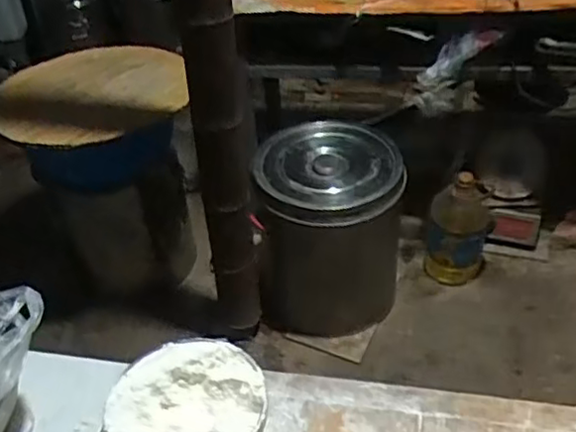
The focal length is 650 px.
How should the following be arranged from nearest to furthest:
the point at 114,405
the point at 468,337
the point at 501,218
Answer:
the point at 114,405 < the point at 468,337 < the point at 501,218

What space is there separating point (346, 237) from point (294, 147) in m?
0.287

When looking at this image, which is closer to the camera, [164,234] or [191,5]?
[191,5]

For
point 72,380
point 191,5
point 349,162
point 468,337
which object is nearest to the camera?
point 72,380

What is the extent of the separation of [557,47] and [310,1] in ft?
1.938

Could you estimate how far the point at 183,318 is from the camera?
185.0 centimetres

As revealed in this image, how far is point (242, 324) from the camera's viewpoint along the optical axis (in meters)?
1.875

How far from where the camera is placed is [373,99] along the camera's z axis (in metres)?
2.717

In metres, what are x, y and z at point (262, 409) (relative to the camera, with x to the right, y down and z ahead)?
(-0.023, 0.174, 0.583)

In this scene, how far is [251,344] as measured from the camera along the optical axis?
183.7 centimetres

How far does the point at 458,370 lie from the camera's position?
5.664 ft

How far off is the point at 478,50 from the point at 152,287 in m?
1.060

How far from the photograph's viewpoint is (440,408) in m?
0.631

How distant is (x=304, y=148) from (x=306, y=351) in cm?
55.2

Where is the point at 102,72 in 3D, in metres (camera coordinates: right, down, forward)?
(-0.474, -0.366, 1.636)

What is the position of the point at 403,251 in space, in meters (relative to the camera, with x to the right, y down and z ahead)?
(0.352, 0.108, 2.002)

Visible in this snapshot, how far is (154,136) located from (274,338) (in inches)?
25.64

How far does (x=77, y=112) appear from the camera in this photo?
4.871 ft

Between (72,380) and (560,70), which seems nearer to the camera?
(72,380)

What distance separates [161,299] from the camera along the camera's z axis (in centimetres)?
183.0

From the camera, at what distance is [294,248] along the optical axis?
176.2 centimetres

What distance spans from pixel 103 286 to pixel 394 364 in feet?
2.694

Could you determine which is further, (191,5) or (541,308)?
(541,308)
